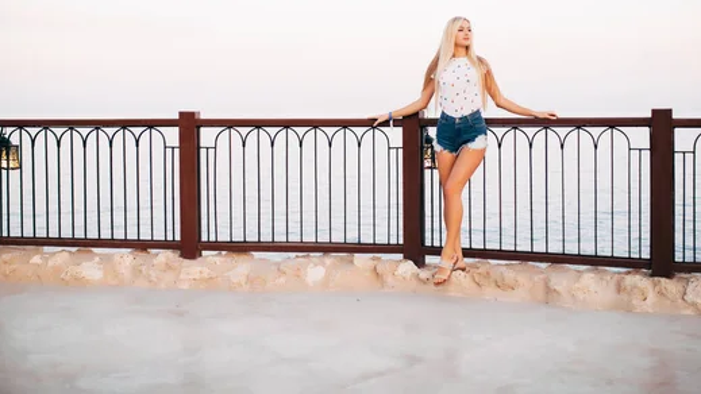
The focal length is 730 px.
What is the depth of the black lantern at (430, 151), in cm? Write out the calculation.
Endpoints: (426, 128), (429, 169)
Actual span ≈ 31.6 cm
Span in pixels = √((429 − 426)² + (169 − 128)²) = 41 px
Depth = focal length × actual span ÷ span in pixels = 730 × 31.6 ÷ 41 = 562.6 cm
